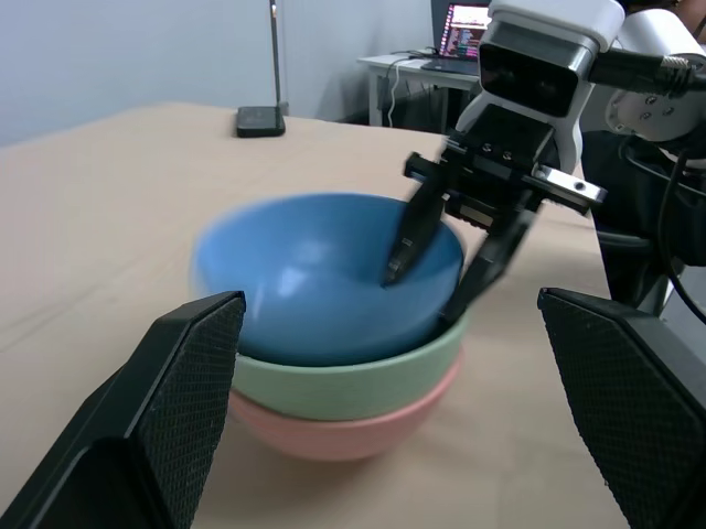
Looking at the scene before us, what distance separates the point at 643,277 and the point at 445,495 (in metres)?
0.843

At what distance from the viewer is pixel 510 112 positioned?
0.208m

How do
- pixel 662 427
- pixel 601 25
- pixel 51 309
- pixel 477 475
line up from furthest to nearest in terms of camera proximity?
pixel 51 309 > pixel 477 475 > pixel 601 25 > pixel 662 427

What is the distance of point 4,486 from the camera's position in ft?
0.702

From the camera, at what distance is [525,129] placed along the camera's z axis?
202mm

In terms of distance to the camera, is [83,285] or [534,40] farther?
[83,285]

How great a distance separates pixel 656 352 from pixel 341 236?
0.205m

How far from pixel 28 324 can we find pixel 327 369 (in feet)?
0.905

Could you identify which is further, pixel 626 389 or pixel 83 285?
pixel 83 285

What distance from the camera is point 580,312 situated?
0.086 m

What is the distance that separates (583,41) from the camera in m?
0.163

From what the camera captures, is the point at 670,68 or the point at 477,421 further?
the point at 477,421

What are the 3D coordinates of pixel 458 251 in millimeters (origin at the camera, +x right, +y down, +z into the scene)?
(51, -7, 211)

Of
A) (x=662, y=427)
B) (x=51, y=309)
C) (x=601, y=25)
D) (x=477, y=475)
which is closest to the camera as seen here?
(x=662, y=427)

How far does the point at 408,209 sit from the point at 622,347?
0.155 metres

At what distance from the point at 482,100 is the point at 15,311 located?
0.358 m

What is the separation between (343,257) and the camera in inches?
10.15

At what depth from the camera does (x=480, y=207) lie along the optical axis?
220 mm

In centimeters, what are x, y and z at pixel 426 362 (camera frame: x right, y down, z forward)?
(2.8, 3.8, 17.1)

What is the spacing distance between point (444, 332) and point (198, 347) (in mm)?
137

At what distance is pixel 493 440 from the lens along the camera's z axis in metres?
0.236

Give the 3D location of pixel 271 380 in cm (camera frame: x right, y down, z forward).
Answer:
(-3.0, 4.2, 16.1)

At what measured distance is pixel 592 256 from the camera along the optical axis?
40.0cm
